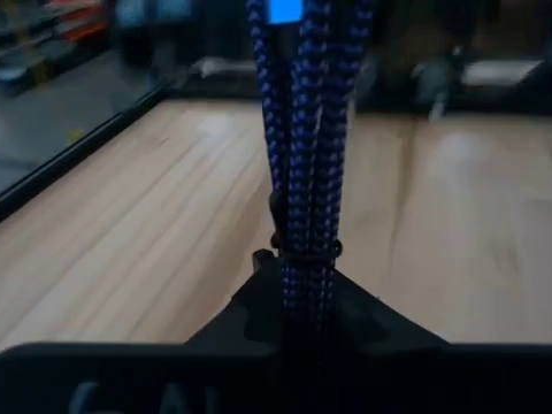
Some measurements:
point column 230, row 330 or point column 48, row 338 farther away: Point column 48, row 338.
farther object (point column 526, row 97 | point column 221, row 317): Point column 526, row 97.
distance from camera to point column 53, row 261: 330 millimetres.
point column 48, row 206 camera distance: 402 millimetres.
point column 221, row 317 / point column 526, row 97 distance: 519 millimetres.
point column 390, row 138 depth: 450 millimetres.
